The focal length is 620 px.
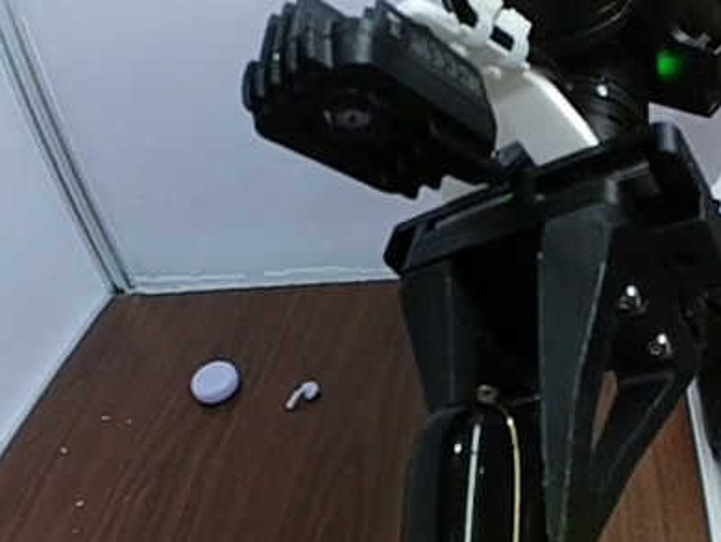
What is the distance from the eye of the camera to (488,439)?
0.12 metres

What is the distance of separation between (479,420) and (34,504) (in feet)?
1.90

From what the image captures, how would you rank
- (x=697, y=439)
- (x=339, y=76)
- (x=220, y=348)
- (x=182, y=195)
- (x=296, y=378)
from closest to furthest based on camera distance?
1. (x=339, y=76)
2. (x=697, y=439)
3. (x=296, y=378)
4. (x=220, y=348)
5. (x=182, y=195)

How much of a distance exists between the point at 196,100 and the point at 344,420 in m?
0.41

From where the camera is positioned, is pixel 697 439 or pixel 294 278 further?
pixel 294 278

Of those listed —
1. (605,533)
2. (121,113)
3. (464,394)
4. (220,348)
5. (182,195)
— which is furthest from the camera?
(182,195)

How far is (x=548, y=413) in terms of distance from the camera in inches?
5.10

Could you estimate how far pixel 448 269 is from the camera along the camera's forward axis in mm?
170

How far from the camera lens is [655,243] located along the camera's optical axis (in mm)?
152

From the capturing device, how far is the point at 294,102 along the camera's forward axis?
12.3cm

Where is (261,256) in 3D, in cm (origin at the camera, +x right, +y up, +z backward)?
(-12.8, 1.9, -80.2)

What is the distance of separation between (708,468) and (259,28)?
593 millimetres

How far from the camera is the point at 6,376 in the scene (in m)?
0.67

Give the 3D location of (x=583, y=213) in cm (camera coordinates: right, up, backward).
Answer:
(5.3, 1.4, -14.2)

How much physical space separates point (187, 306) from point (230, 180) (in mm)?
164

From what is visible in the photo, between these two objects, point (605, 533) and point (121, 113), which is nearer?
point (605, 533)

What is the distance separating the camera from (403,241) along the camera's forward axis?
203 millimetres

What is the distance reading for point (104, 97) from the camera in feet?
2.37

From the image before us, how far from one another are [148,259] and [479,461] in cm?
81.2

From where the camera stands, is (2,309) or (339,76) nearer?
(339,76)

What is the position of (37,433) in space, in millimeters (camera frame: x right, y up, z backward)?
(-370, -178, -628)

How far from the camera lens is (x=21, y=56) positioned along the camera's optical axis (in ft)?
2.27

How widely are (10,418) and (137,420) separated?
19.8 cm
